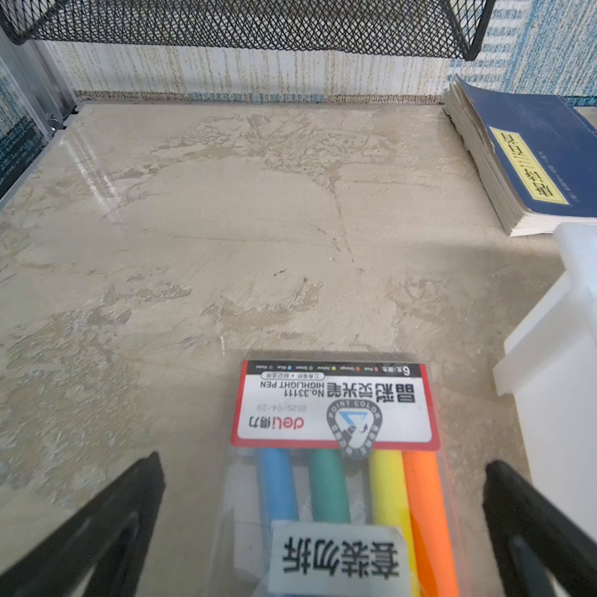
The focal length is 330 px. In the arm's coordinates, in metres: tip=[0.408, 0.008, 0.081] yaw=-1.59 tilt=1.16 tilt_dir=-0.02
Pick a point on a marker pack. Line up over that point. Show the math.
Marker pack: pixel (335, 409)
Spot straight below the gripper: (318, 512)
Error right in the picture ≈ 0.007 m
Error up in the picture ≈ 0.038 m
Picture right, in the arm's axes = (cos(yaw), sin(yaw)) = (cos(-1.59), sin(-1.59)) = (-0.019, -1.000)
Picture up, in the arm's axes = (-sin(yaw), cos(yaw)) = (1.000, -0.019)
Move = error right * picture right + error up * picture up = 0.007 * (-0.019, -1.000) + 0.038 * (1.000, -0.019) = (0.038, -0.008) m
Target = tip + move = (0.408, 0.008) + (0.038, -0.008) = (0.446, 0.000) m
Length of the move = sqrt(0.038^2 + (-0.008)^2) = 0.039 m
Lined up already (within 0.02 m)? 0.039 >= 0.02, so no
